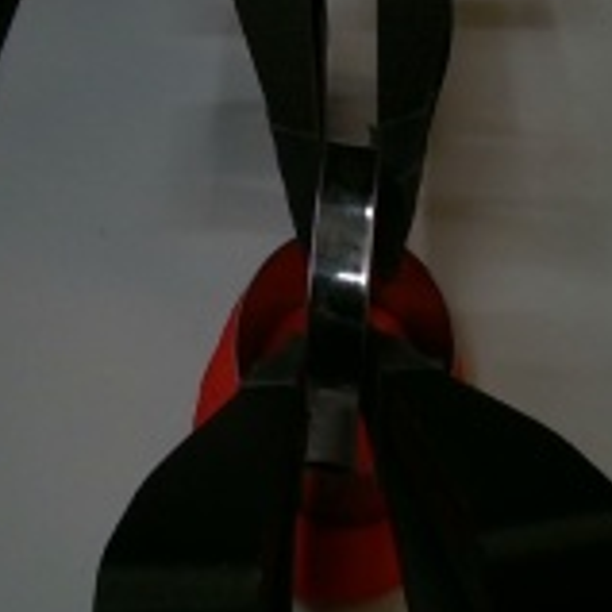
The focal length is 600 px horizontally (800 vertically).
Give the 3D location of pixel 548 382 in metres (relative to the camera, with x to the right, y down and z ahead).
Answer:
(0.067, 0.016, 0.165)

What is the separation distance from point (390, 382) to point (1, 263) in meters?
0.13

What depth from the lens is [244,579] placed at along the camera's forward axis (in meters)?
0.07

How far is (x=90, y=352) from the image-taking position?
0.17 m

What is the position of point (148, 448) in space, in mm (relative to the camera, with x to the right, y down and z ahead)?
(-42, 29, 164)

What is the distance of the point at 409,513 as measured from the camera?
11.6 cm

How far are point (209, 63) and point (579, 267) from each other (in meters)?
0.14

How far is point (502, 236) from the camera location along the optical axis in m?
0.19

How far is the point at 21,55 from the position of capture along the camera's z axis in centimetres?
22.5

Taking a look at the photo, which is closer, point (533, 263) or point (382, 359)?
point (382, 359)

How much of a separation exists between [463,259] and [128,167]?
0.11 meters

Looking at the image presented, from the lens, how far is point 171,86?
217 millimetres

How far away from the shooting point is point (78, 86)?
8.53 inches

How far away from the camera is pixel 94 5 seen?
0.23 m

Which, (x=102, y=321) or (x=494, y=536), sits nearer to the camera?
(x=494, y=536)

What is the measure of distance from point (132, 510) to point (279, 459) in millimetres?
23

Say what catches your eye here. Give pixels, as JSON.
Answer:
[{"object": "dough", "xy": [225, 379]}]
